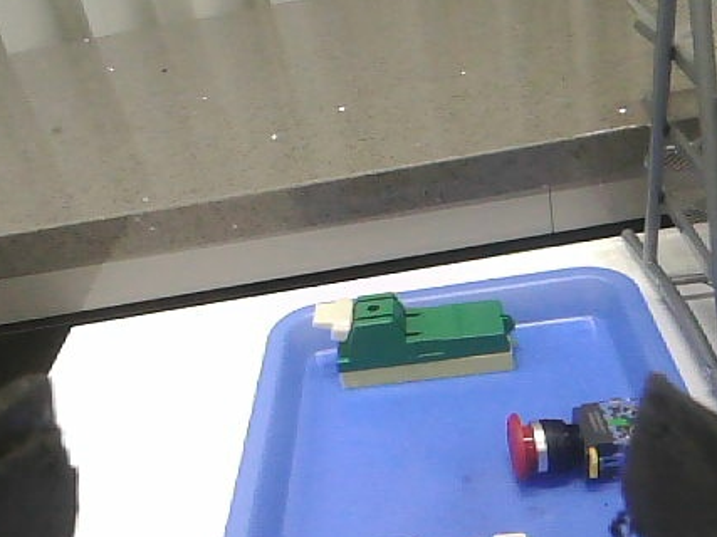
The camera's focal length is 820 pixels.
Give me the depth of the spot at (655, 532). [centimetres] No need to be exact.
10 cm
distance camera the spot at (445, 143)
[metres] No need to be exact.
0.66 m
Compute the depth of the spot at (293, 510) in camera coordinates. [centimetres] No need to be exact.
48 cm
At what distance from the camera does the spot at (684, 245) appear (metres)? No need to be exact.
0.62 m
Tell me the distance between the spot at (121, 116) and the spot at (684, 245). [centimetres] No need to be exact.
57 cm
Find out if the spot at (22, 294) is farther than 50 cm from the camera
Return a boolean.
true
